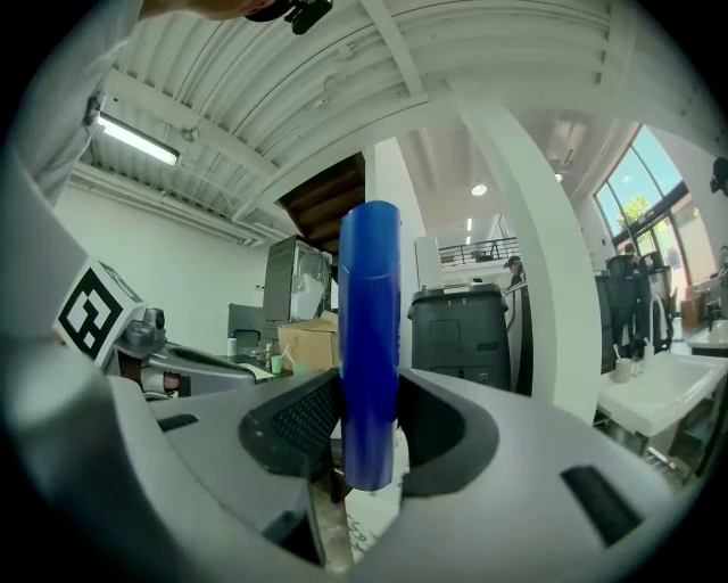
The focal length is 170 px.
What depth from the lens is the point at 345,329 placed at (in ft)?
0.259

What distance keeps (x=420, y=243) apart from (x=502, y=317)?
4.956 feet

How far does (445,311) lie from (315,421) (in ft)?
3.031

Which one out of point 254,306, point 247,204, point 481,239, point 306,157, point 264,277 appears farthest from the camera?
point 481,239

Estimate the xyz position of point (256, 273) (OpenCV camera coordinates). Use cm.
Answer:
(-222.1, -21.6, 301.8)

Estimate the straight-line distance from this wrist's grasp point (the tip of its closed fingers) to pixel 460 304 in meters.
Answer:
0.894

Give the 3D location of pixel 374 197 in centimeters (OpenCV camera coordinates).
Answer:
(3.8, -62.1, 114.5)

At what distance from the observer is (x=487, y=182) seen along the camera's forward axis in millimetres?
4219

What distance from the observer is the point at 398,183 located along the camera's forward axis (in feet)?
6.057

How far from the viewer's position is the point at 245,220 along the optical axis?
2244 mm

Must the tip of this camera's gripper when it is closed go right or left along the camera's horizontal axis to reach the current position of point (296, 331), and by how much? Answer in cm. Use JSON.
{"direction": "left", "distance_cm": 41.3}

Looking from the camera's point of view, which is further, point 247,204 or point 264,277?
point 264,277

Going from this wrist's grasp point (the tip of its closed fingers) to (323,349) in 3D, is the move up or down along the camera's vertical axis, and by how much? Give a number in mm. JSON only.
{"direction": "down", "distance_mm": 268}

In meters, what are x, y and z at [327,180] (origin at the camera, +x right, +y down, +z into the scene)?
(-0.491, -1.208, 1.781)

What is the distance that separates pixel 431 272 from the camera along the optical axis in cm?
197.3

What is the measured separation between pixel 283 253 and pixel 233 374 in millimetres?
1725

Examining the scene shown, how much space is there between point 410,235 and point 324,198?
117.4 cm

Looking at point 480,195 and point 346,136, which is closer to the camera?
point 346,136

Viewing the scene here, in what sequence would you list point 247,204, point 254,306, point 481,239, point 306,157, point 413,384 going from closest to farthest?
point 413,384, point 306,157, point 247,204, point 254,306, point 481,239

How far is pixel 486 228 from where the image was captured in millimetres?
5092

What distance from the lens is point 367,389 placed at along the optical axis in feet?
0.245

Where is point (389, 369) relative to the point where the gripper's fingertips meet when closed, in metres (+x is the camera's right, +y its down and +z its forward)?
(0.017, -0.013, -0.030)

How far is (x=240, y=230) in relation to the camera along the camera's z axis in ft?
7.679

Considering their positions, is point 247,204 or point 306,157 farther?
point 247,204

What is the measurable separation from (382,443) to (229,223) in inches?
127.61

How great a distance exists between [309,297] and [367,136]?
155.2 centimetres

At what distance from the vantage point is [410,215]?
2168 mm
